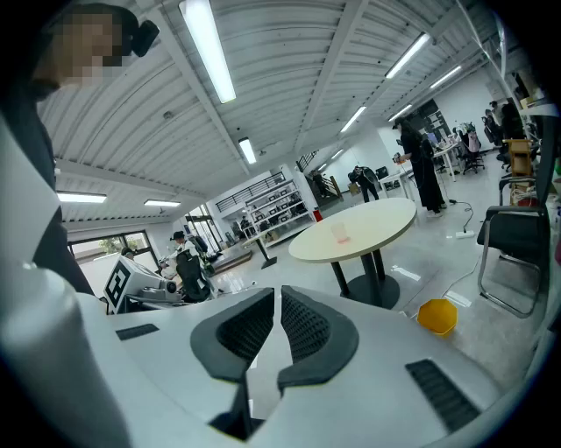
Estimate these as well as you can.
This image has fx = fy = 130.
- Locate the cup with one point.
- (340,230)
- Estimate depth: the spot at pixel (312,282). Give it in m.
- 1.71m
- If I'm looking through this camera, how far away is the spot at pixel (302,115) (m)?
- 2.71m
